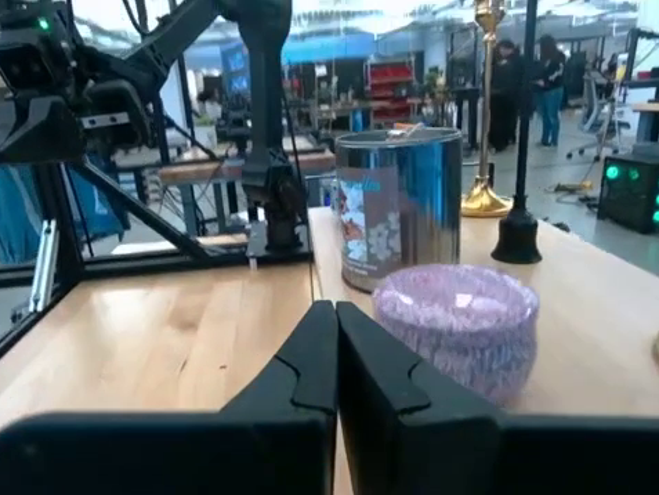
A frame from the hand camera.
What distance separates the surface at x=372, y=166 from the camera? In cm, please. 24.8 centimeters.
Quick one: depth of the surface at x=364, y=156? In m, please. 0.249 meters.
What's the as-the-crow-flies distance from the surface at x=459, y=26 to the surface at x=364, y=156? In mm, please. 6149 millimeters.
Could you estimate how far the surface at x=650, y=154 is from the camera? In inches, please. 128.1 inches.
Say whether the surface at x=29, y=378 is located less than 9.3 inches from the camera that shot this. No.
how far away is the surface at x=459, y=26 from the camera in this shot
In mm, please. 5572 millimeters.
